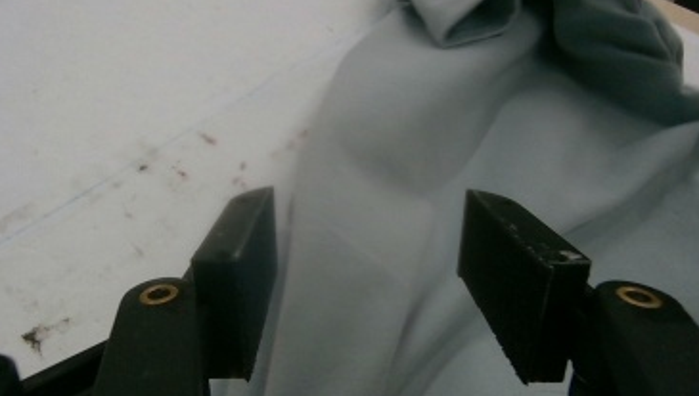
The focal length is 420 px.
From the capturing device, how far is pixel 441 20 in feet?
0.799

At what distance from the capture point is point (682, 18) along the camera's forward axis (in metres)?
0.448

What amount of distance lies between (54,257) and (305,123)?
123 millimetres

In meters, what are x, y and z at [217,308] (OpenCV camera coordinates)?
(-0.024, 0.020, 0.073)

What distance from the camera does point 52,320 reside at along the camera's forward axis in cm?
12.9

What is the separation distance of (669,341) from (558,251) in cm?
2.0

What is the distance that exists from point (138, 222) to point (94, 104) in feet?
0.245

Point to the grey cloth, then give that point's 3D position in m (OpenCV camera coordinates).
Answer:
(418,169), at (0.031, -0.013, 0.189)

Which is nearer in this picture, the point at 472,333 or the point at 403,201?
the point at 472,333

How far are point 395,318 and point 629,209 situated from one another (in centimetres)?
13.6

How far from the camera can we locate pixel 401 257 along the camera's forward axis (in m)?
0.158

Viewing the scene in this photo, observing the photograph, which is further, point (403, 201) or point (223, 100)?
point (223, 100)

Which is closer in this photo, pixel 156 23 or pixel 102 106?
pixel 102 106

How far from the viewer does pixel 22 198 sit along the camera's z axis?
0.154m

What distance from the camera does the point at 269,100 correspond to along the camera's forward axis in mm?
217

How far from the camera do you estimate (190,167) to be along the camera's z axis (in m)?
0.180

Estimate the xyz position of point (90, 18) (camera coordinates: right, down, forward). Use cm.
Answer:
(-14.8, -10.3, 23.2)

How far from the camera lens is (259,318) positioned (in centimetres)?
8.2
